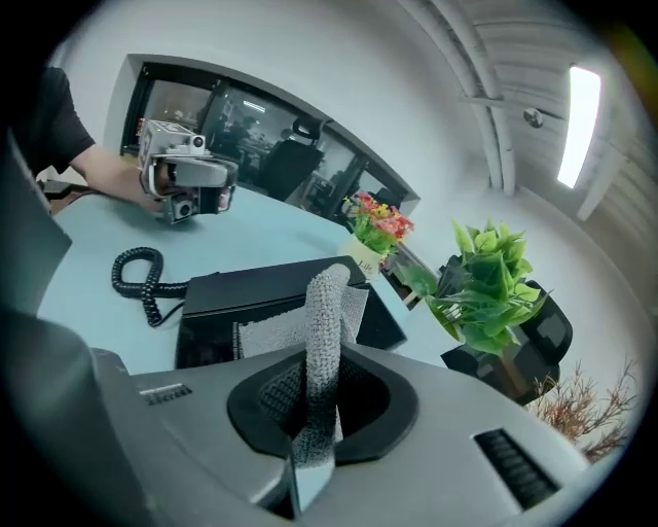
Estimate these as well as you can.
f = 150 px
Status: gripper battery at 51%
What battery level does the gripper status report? The status reports the gripper battery at 51%.
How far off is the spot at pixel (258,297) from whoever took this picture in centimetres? 14.4 cm
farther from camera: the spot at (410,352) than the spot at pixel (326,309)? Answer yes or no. Yes
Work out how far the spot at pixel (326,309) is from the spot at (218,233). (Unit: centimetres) 30.5 cm
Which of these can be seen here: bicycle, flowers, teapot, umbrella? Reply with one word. Flowers
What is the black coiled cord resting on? The black coiled cord is resting on the pale blue table.
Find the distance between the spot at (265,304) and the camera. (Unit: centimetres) 14.1 cm
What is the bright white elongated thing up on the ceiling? It is a ceiling light that is switched on.
